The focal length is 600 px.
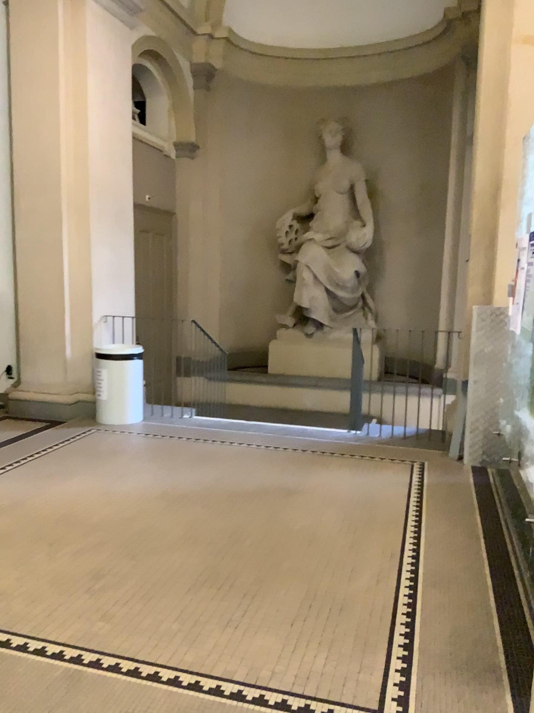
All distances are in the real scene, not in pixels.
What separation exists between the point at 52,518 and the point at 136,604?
1112 millimetres

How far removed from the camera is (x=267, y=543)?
3.23 meters

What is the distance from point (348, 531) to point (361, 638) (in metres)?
1.01

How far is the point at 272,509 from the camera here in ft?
12.1

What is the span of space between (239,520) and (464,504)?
1465 millimetres

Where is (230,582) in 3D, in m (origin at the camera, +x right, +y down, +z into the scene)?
(-0.18, 1.07, 2.80)

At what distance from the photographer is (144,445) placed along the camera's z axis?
16.2 feet

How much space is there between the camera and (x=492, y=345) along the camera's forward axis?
4.62 metres

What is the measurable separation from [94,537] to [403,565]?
64.8 inches

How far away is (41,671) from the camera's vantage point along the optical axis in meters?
2.17

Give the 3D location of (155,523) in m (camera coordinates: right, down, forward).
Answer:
(-0.65, 0.97, 3.44)

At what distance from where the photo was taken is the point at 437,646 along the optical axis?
7.73ft

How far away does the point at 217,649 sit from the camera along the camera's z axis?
230 cm

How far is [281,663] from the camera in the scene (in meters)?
2.22

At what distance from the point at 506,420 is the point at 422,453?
78 centimetres

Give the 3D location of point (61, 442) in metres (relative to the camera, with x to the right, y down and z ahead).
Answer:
(-1.67, 0.71, 4.82)

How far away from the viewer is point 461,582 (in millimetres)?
2832

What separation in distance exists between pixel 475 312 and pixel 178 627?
3.37 m
